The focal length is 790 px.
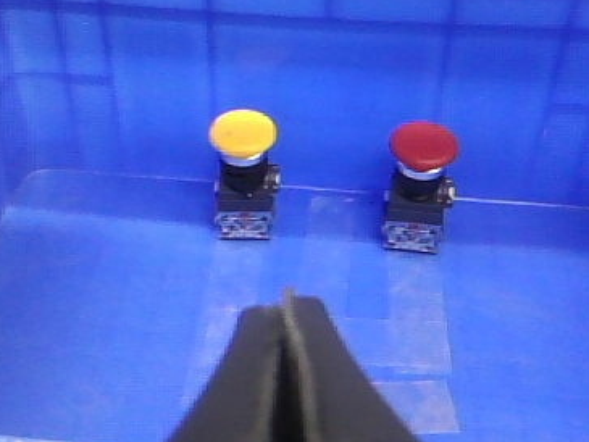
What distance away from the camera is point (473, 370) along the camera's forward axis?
398 millimetres

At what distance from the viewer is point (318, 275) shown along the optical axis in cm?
44.1

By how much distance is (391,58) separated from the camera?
0.425m

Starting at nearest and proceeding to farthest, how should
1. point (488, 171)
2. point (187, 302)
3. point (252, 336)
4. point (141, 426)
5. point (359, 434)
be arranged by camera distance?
point (359, 434), point (252, 336), point (141, 426), point (187, 302), point (488, 171)

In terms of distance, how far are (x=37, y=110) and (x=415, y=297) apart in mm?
247

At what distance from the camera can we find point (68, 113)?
0.469m

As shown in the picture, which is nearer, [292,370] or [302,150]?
[292,370]

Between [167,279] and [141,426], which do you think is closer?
[141,426]

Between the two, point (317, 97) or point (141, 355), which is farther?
point (317, 97)

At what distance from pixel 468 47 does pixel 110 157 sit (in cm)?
22.6

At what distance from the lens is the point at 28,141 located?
481 mm

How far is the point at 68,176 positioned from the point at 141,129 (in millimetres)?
61

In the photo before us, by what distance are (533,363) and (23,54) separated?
0.321 metres

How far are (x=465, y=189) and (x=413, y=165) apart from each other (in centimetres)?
8.2

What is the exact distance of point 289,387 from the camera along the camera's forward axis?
0.310 ft

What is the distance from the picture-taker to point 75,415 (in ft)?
1.236

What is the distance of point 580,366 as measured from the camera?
0.399 metres

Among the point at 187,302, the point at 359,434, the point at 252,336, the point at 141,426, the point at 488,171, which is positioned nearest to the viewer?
the point at 359,434

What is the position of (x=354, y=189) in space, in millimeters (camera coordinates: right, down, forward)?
(37, -19, 486)

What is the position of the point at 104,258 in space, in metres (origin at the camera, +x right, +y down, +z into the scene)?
(-0.107, 0.021, 0.448)

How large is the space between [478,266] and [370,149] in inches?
3.57

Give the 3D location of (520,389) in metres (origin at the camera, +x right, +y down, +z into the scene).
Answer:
(0.107, 0.079, 0.390)

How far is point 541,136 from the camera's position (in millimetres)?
450
